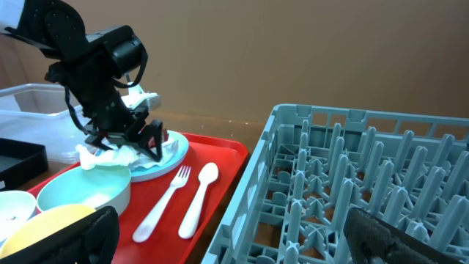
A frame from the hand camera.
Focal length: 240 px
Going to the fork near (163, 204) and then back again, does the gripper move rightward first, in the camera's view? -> no
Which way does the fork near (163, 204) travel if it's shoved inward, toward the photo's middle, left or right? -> right
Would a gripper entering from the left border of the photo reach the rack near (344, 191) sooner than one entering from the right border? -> no
